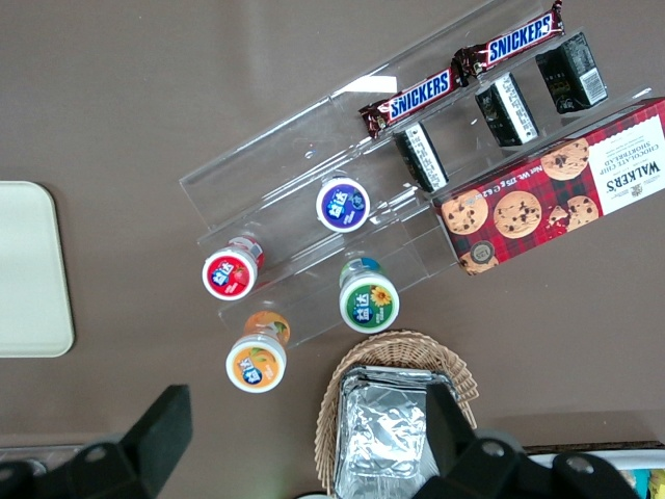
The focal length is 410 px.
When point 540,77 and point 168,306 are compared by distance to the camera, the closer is point 540,77.
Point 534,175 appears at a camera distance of 0.379 metres.
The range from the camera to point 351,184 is 0.383 metres.
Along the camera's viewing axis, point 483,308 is 0.608 metres out.
